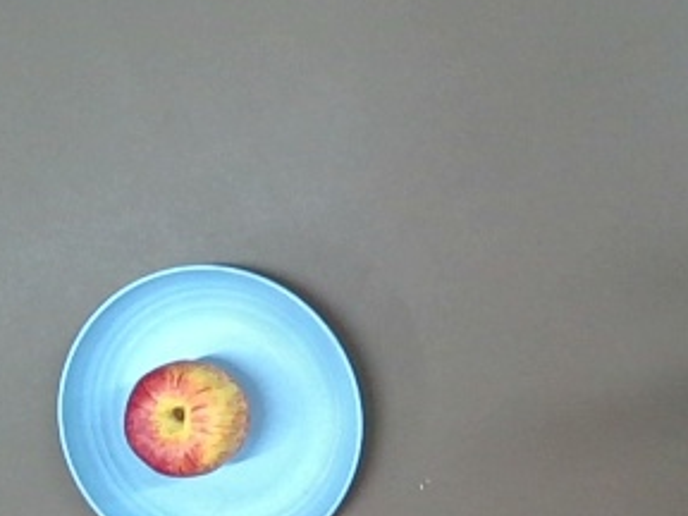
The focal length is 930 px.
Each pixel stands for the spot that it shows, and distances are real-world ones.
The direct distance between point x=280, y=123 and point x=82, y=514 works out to 30 cm.
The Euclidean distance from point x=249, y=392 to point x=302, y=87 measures 20 cm.
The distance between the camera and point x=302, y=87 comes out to 60 cm.
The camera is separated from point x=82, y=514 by 63 cm.
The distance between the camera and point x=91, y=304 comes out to 63 cm.
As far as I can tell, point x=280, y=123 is 61 cm from the camera.
